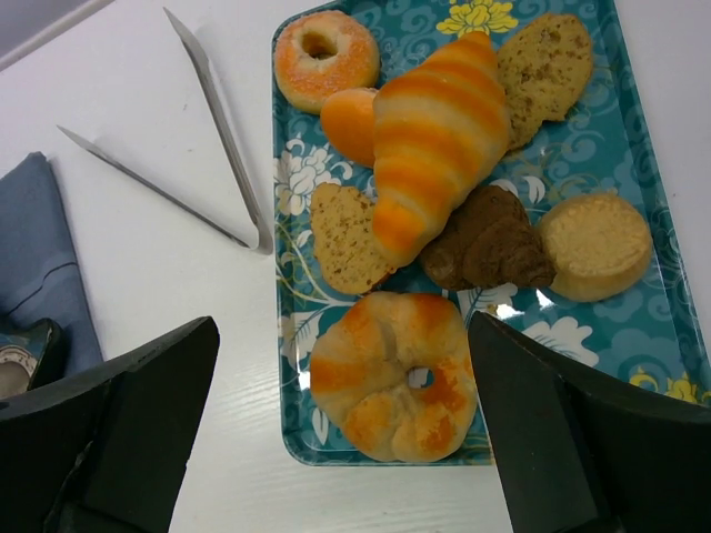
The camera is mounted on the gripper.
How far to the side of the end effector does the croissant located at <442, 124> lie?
My estimate is 52 millimetres right.

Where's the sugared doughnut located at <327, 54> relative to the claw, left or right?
Left, no doubt.

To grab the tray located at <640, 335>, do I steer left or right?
Right, as far as I can tell.

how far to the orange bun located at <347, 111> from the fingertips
202 millimetres.

